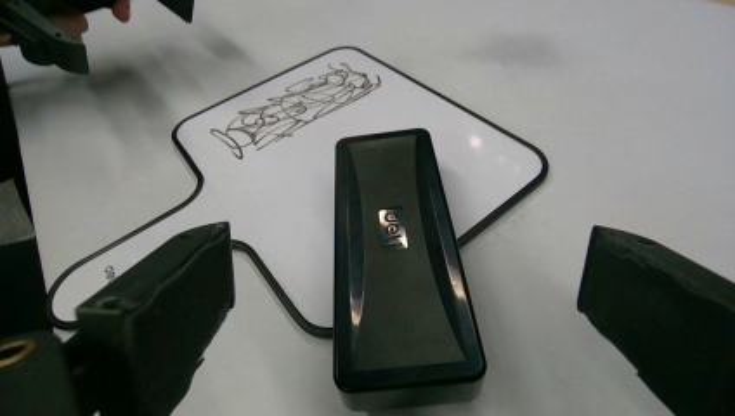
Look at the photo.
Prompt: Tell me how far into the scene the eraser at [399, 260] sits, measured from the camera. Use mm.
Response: 145mm

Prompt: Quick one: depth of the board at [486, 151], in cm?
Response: 21.8cm

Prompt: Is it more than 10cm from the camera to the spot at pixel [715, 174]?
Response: yep

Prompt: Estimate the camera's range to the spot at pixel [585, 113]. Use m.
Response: 0.235m

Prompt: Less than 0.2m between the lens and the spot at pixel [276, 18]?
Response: nope

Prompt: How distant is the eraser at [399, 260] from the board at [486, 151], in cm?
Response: 10.6cm

